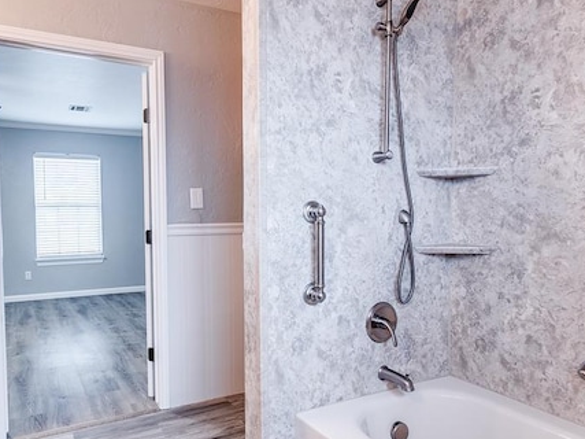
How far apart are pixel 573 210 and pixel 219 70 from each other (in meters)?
2.08

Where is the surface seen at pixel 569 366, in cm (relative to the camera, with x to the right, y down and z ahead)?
(97, 52, 160)

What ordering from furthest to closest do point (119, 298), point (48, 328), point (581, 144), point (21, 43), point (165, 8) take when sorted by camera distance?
1. point (119, 298)
2. point (48, 328)
3. point (165, 8)
4. point (21, 43)
5. point (581, 144)

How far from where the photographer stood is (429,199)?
1950 mm

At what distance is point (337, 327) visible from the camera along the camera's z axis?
5.61 ft

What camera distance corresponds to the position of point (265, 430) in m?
1.58

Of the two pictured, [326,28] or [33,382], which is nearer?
[326,28]

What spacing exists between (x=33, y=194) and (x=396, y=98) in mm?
5467

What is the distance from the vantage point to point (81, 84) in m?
3.95

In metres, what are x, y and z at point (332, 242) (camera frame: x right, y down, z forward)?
(0.15, 0.09, 1.69)

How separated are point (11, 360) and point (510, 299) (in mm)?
3655

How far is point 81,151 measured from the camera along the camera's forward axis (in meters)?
5.95

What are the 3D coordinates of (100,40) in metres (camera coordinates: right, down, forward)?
(-1.06, -0.98, 2.39)

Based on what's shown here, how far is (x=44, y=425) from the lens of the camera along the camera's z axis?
7.81 feet

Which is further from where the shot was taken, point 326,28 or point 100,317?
point 100,317

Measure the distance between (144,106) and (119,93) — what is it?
1910 millimetres

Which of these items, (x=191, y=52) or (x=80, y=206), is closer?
(x=191, y=52)

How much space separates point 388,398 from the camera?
1.73 metres

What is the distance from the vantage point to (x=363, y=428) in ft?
5.18

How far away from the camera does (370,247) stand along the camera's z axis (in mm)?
1783

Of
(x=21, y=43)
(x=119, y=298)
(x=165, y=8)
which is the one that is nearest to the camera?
(x=21, y=43)

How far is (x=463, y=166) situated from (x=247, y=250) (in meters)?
0.99

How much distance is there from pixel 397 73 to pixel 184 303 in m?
1.78
